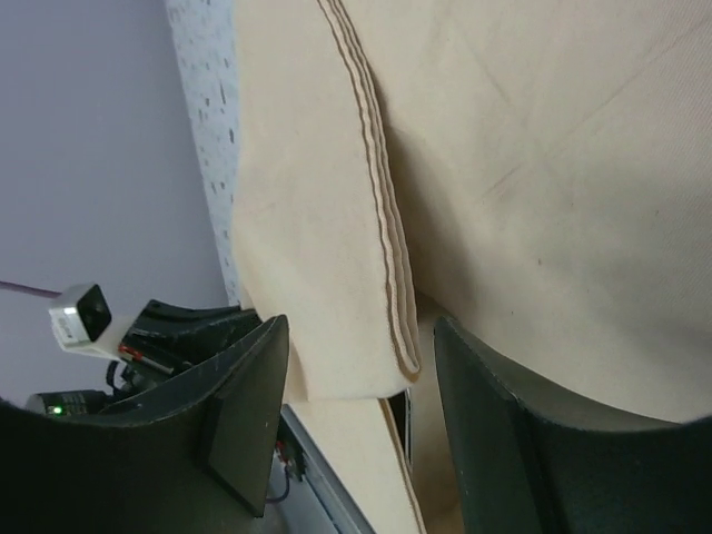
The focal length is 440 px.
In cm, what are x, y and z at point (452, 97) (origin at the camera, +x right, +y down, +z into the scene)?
(3.6, -7.4, 18.2)

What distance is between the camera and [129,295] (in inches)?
30.97

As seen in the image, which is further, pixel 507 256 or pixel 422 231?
pixel 422 231

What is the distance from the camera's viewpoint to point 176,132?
2.389 ft

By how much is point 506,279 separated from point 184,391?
0.457 ft

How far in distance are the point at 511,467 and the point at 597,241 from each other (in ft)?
0.321

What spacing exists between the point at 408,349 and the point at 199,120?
1.801 ft

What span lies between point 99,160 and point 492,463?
78.3 cm

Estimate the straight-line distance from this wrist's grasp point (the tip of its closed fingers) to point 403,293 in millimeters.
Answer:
45

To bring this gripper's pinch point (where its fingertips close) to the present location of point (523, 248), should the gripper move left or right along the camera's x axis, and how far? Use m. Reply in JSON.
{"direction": "right", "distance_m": 0.064}

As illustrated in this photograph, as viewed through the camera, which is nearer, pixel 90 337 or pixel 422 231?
pixel 422 231

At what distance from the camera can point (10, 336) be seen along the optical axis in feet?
2.312

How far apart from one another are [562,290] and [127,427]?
150mm

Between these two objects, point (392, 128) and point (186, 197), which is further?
point (186, 197)

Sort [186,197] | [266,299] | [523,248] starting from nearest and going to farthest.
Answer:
[523,248]
[266,299]
[186,197]

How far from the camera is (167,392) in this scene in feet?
0.273

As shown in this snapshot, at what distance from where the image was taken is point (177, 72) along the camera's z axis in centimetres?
69.9

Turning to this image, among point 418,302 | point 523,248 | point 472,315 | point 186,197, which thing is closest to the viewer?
point 523,248

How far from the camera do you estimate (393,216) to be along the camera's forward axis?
197mm

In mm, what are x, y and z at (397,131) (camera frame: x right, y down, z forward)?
(17, -72, 221)

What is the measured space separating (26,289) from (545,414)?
850 mm

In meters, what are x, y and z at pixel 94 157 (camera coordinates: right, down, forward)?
(-0.428, -0.184, 0.683)

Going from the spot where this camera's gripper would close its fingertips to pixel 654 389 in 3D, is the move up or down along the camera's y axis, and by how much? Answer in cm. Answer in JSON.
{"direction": "down", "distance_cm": 2.0}

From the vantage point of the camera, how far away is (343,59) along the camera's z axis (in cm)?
22.7

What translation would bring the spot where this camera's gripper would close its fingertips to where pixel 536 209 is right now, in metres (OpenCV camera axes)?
(0.065, -0.042, 0.012)

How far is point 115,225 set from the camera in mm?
733

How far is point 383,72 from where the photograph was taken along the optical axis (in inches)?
8.57
